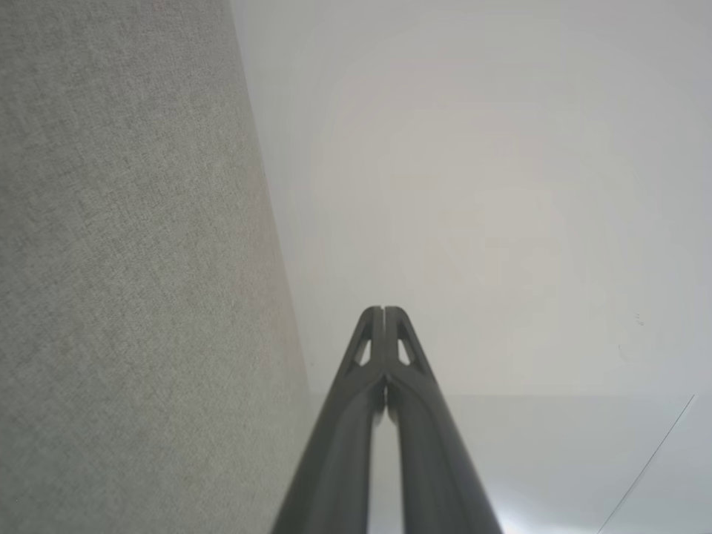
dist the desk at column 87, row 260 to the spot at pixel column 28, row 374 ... 0.051 meters
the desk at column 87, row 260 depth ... 0.170 meters
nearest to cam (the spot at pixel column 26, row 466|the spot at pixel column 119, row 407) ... the spot at pixel column 26, row 466
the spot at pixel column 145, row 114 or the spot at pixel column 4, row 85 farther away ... the spot at pixel column 145, row 114
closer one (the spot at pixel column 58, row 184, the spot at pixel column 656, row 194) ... the spot at pixel column 58, row 184
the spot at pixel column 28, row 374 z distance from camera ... 0.145 meters
